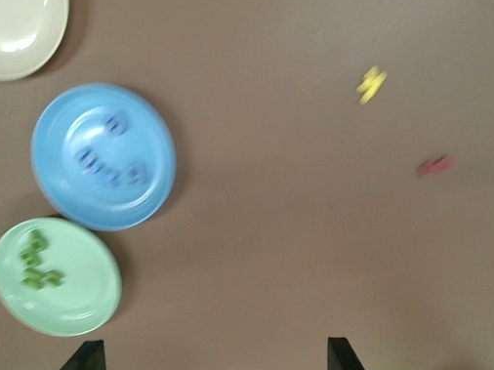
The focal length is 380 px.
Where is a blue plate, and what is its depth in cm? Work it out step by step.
Position in the image: (103, 159)
Edges: (103, 84), (103, 229)
Size in the image = 229 - 84 = 145 px
Physical size ≈ 20.1 cm
Depth = focal length × physical size / size in the image = 380 × 20.1 / 145 = 52.7 cm
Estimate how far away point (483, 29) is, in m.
0.455
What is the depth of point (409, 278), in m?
0.558
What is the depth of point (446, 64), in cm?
46.9
